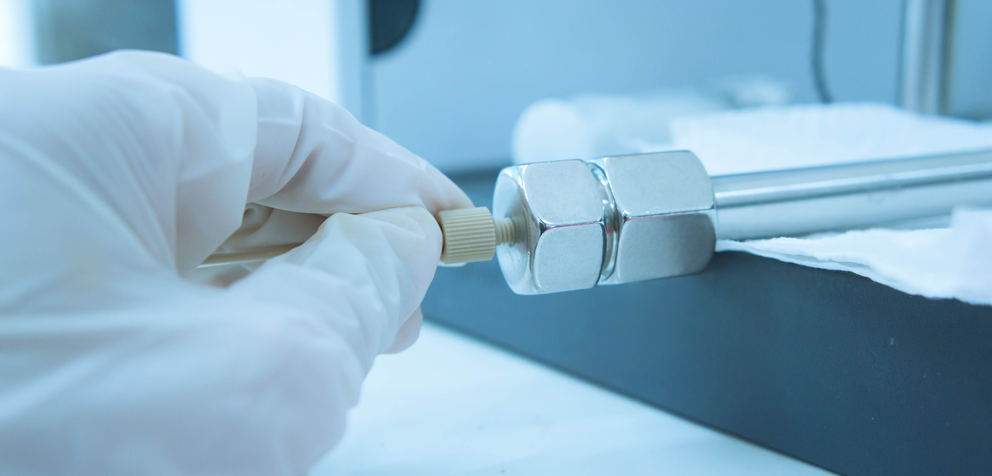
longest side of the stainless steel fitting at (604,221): 1.3 inches
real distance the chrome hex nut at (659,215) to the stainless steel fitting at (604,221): 0.3 inches
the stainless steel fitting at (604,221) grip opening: 0.7 inches
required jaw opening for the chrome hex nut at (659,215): 0.8 inches
